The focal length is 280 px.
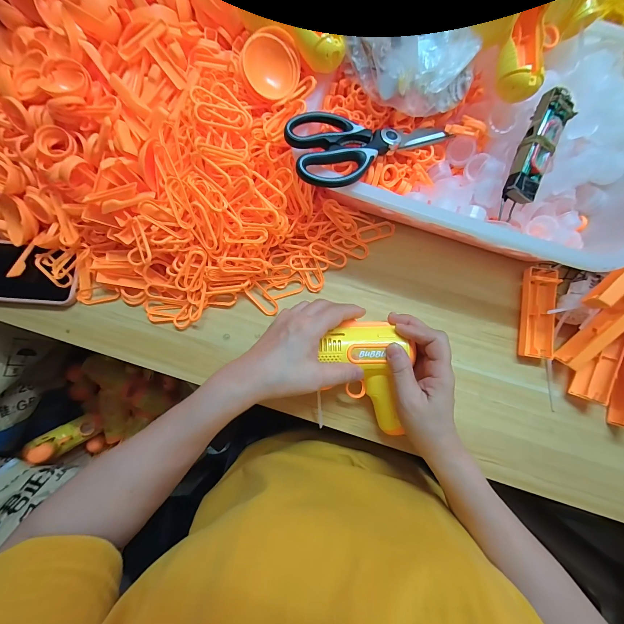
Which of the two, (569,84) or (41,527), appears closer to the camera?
(41,527)

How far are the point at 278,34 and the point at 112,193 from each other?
0.240 metres

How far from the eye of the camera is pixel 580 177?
0.310 meters

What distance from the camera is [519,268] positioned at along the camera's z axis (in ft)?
1.174

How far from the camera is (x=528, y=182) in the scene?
290mm

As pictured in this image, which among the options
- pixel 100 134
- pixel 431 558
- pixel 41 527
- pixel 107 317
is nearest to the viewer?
pixel 431 558

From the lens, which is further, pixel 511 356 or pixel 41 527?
pixel 511 356

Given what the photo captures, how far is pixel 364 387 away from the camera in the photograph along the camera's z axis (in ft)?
1.045

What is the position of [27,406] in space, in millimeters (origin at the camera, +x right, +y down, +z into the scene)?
(-550, 183, 543)

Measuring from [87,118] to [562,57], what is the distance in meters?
0.536

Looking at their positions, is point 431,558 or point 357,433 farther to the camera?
point 357,433

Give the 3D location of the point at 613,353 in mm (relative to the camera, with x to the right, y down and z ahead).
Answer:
(345, 48, 321)

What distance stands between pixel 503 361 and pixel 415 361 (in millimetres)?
130

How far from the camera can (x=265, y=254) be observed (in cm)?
35.2

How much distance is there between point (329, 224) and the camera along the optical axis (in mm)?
359

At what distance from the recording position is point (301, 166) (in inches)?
10.64

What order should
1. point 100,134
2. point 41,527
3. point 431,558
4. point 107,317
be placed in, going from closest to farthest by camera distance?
point 431,558, point 41,527, point 100,134, point 107,317

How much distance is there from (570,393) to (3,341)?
0.845m

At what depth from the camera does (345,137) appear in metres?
0.289

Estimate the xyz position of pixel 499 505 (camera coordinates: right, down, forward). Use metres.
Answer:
(0.178, 0.184, 0.266)

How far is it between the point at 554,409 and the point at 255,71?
0.502m

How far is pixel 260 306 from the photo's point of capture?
14.14 inches

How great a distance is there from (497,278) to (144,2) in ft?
1.688
